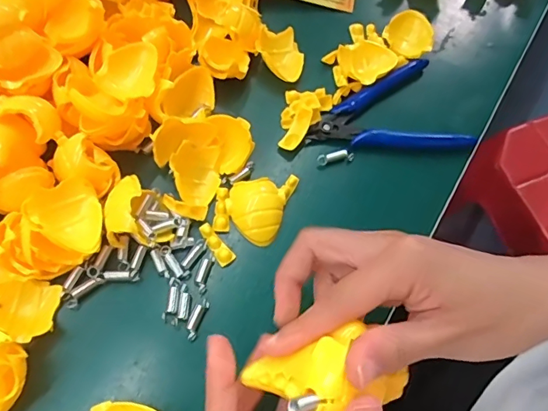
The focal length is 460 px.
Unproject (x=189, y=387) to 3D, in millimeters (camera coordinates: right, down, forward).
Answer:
(-49, 105, 266)

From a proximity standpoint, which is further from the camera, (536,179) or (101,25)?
(536,179)

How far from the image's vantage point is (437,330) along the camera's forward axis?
0.672 feet

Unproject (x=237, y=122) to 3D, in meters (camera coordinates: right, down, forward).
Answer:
(-0.025, -0.057, 0.318)

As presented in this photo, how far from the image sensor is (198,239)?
0.303m

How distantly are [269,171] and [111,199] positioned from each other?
0.366 feet

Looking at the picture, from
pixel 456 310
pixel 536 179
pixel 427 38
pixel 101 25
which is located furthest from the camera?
pixel 536 179

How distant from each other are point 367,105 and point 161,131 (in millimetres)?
158

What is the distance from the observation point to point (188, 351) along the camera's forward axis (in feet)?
0.905

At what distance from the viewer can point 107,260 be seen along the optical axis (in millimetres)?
290

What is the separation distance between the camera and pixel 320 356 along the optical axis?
204 millimetres

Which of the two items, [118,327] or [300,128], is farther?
[300,128]

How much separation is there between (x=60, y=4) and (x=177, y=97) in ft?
0.315

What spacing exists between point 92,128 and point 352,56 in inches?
7.91

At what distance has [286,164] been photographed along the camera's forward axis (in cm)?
33.5

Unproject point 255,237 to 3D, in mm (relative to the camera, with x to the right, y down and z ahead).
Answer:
(-12, 21, 304)

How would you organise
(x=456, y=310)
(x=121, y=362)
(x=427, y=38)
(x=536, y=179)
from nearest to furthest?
1. (x=456, y=310)
2. (x=121, y=362)
3. (x=427, y=38)
4. (x=536, y=179)

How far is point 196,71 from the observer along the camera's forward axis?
338 mm

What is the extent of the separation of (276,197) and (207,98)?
0.301 feet

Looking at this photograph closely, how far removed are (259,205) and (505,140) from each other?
51.2 cm

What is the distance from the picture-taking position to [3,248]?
0.841 ft

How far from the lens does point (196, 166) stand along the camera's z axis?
12.59 inches

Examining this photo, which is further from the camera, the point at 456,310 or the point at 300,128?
the point at 300,128
